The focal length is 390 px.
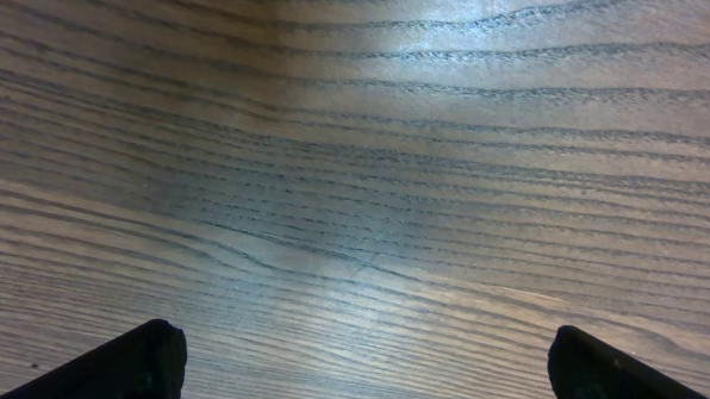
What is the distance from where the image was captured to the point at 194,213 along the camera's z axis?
0.148 metres

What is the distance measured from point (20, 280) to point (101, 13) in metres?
0.116

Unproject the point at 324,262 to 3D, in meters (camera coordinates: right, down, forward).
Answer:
(-0.012, 0.026, 0.158)

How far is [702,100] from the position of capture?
0.428 feet

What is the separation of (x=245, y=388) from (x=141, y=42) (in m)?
0.160

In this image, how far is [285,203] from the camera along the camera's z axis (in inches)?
5.76

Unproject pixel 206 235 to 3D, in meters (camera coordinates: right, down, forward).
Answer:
(-0.058, 0.014, 0.152)

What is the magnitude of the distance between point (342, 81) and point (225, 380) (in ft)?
0.503

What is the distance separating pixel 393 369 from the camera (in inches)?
7.36

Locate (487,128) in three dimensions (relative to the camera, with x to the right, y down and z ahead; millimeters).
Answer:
(46, -25, 134)

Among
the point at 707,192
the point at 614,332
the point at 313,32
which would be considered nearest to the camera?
the point at 313,32

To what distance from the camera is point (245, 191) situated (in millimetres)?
144

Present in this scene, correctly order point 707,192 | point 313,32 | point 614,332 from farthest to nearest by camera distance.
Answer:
point 614,332, point 707,192, point 313,32

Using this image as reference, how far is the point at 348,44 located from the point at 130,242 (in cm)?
11.2

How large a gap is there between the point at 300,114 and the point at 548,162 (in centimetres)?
9.1

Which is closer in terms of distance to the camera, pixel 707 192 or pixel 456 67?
pixel 456 67

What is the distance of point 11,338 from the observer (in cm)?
17.4

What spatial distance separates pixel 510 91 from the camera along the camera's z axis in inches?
5.06

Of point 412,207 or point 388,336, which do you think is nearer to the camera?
point 412,207

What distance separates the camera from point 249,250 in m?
0.155

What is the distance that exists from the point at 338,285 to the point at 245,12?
107 mm

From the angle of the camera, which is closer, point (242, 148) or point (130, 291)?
point (242, 148)

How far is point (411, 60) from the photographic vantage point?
124 mm
